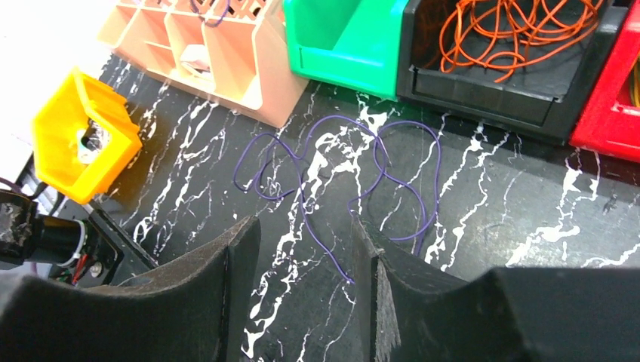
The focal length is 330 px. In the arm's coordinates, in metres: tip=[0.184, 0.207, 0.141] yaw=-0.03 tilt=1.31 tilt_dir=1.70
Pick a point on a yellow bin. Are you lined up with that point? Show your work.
Yellow bin: pixel (85, 102)
Spot straight below the gripper: (391, 262)
Gap right in the image ≈ -0.365 m
Gap up in the image ≈ 0.227 m
Image right, in the arm's axes = (cos(yaw), sin(yaw)) = (cos(-0.03), sin(-0.03)) = (1.000, -0.030)
Image up, in the arm's axes = (-sin(yaw), cos(yaw)) = (0.030, 1.000)
Move = gap right * image right + gap up * image up = -0.365 * (1.000, -0.030) + 0.227 * (0.030, 1.000) = (-0.358, 0.238) m
Target = tip + move = (0.184, 0.207) + (-0.358, 0.238) = (-0.174, 0.445) m
Length of the move = sqrt((-0.358)^2 + 0.238^2) = 0.430 m
Lined up (within 0.02 m)? 0.430 >= 0.02, so no
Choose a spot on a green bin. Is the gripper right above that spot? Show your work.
Green bin: pixel (343, 32)
Spot straight below the gripper: (391, 262)
Gap right in the image ≈ -0.025 m
Gap up in the image ≈ 0.245 m
Image right, in the arm's axes = (cos(yaw), sin(yaw)) = (cos(-0.03), sin(-0.03)) = (1.000, -0.030)
Image up, in the arm's axes = (-sin(yaw), cos(yaw)) = (0.030, 1.000)
Move = gap right * image right + gap up * image up = -0.025 * (1.000, -0.030) + 0.245 * (0.030, 1.000) = (-0.018, 0.246) m
Target = tip + move = (0.184, 0.207) + (-0.018, 0.246) = (0.166, 0.453) m
Length of the move = sqrt((-0.018)^2 + 0.246^2) = 0.247 m
Lined up (within 0.02 m)? 0.247 >= 0.02, so no
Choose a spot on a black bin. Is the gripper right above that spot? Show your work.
Black bin: pixel (532, 105)
Spot straight below the gripper: (391, 262)
Gap right in the image ≈ 0.113 m
Gap up in the image ≈ 0.081 m
Image right, in the arm's axes = (cos(yaw), sin(yaw)) = (cos(-0.03), sin(-0.03)) = (1.000, -0.030)
Image up, in the arm's axes = (-sin(yaw), cos(yaw)) = (0.030, 1.000)
Move = gap right * image right + gap up * image up = 0.113 * (1.000, -0.030) + 0.081 * (0.030, 1.000) = (0.115, 0.078) m
Target = tip + move = (0.184, 0.207) + (0.115, 0.078) = (0.299, 0.285) m
Length of the move = sqrt(0.115^2 + 0.078^2) = 0.139 m
Lined up (within 0.02 m)? 0.139 >= 0.02, so no
